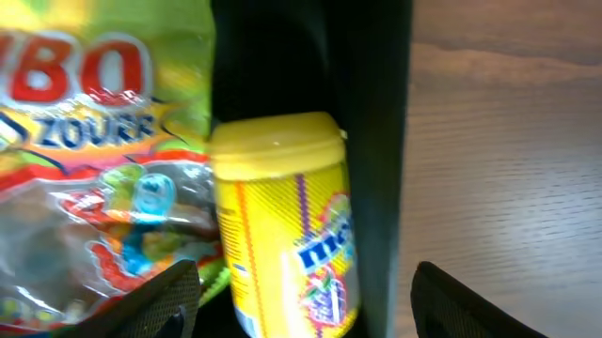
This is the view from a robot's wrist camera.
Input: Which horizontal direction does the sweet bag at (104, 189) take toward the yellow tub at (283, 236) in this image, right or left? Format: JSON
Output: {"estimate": "right"}
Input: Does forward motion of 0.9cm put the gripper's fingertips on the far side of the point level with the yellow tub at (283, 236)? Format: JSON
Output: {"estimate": false}
